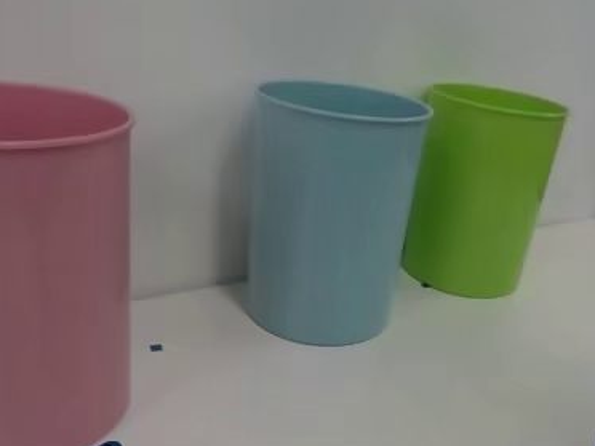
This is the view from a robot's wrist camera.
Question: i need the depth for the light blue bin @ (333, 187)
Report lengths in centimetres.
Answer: Approximately 54.3 cm

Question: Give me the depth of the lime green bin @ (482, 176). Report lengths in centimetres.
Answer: Approximately 69.4 cm

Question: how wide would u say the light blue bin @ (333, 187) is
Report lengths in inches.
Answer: Approximately 5.7 in

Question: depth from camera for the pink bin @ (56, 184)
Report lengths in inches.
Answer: Approximately 13.9 in

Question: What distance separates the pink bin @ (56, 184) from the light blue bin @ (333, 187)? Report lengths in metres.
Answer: Approximately 0.241 m

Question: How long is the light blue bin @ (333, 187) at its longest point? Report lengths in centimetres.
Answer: Approximately 26.6 cm

